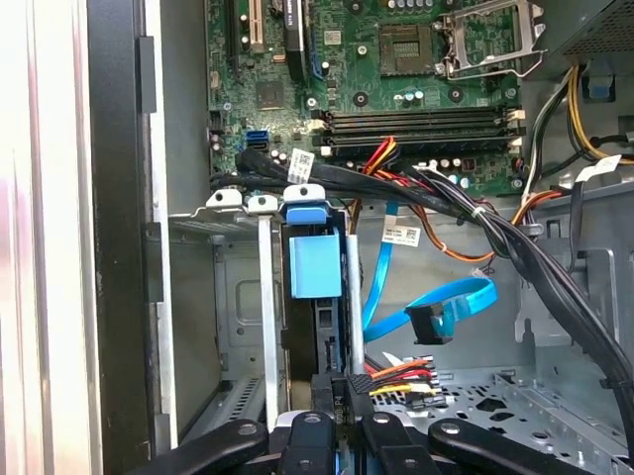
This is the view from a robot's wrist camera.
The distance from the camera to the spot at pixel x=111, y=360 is 0.149 m.
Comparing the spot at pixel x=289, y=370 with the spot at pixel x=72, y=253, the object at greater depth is the spot at pixel x=72, y=253.
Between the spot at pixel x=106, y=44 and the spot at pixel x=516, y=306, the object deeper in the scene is the spot at pixel x=516, y=306.
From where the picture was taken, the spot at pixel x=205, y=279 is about 0.293 m away.
